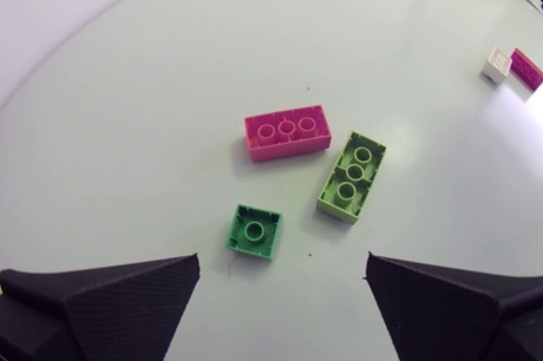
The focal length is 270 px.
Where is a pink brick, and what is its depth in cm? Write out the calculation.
Pixel: (286, 133)
Opposite edges: (247, 140), (327, 126)
Span in pixels = sqrt((327 - 247)^2 + (140 - 126)^2) = 81 px
Actual span: about 6.4 cm
Distance from the camera = focal length * actual span / span in pixels = 270 * 6.4 / 81 = 21.3 cm
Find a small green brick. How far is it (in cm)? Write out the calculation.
Pixel: (257, 223)
Opposite edges: (248, 254), (259, 209)
Span in pixels = sqrt((259 - 248)^2 + (254 - 209)^2) = 46 px
Actual span: about 3.2 cm
Distance from the camera = focal length * actual span / span in pixels = 270 * 3.2 / 46 = 18.8 cm
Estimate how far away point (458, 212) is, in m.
0.192
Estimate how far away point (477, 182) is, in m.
0.200
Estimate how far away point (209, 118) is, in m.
0.236
